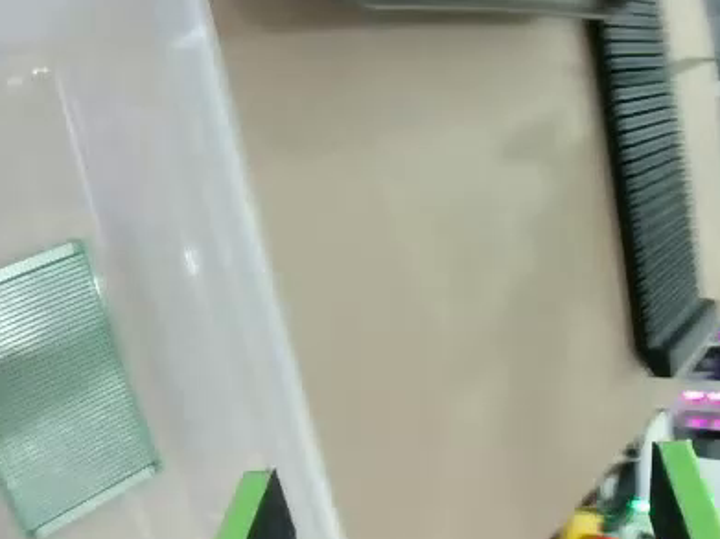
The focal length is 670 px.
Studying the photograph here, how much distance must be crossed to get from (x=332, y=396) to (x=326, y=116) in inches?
6.78

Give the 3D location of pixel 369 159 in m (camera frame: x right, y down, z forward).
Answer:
(0.005, -0.072, 0.431)

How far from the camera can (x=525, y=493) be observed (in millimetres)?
549

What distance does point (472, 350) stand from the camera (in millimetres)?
499

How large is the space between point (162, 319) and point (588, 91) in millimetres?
484

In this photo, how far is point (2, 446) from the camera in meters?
0.270

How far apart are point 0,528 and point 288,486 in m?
0.142

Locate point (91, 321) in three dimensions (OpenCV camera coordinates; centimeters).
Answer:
(-13.0, 2.4, 30.3)

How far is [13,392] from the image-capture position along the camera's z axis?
27.5 centimetres

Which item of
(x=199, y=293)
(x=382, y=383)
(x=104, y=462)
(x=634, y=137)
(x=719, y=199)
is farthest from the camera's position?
(x=719, y=199)

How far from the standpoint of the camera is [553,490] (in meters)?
0.580

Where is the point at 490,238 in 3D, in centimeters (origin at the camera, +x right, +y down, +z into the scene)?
(10.2, -2.5, 51.7)

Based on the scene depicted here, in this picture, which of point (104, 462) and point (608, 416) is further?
point (608, 416)

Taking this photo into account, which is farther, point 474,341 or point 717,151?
point 717,151

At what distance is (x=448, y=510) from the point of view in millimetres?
479

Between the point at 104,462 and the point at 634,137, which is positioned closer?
the point at 104,462

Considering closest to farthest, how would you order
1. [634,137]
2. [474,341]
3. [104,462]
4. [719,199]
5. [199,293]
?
[199,293] < [104,462] < [474,341] < [634,137] < [719,199]

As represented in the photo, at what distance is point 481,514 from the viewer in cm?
50.6

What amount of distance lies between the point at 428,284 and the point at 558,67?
27.3cm

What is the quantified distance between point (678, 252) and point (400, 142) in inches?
17.74

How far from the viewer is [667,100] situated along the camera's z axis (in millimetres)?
713

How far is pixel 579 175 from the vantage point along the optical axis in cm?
61.0

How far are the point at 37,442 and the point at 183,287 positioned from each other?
0.104 meters
